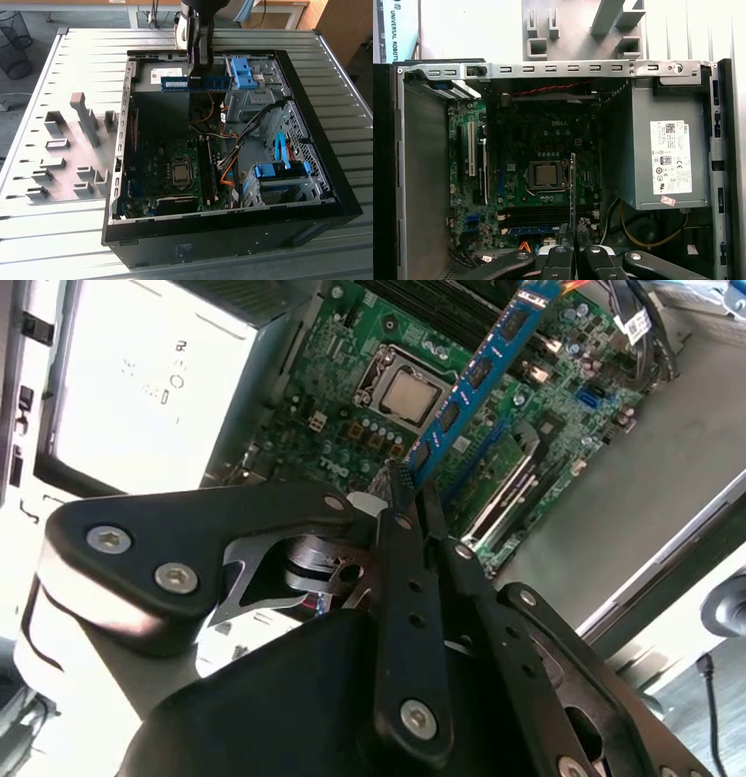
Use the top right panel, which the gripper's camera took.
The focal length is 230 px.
I'd like the distance from the camera to the spot at (581, 35). Answer in m.
0.396 metres.
I'd like the distance from the camera to the spot at (587, 138). Answer in m.
0.385 metres.
I'd like the distance from the camera to the grey power supply seen at (664, 158). Answer in m.
0.245 metres.
I'd like the distance from the camera to the spot at (580, 152). Answer in m.
0.383 metres.
